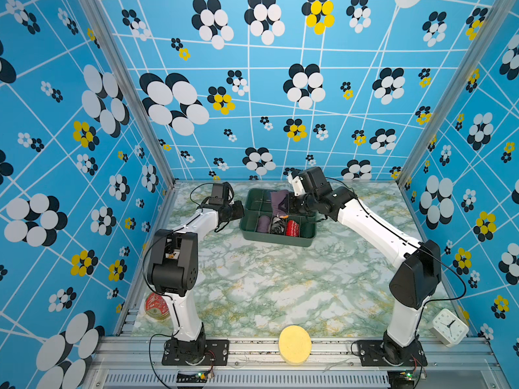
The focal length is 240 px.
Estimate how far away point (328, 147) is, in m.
1.112
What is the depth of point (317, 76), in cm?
87.6
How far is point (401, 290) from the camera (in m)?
0.510
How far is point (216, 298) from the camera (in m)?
0.867
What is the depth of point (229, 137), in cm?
107.4
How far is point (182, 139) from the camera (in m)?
1.074
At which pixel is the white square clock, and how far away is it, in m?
(447, 328), 0.772 m
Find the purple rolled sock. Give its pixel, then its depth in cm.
(264, 222), 99.6 cm
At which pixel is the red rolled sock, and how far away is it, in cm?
(292, 228), 98.1 cm
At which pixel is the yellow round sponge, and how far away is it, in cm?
(295, 344), 73.9 cm
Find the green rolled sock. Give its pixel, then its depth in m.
(307, 229), 0.979 m
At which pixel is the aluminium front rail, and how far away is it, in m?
(129, 362), 0.733 m
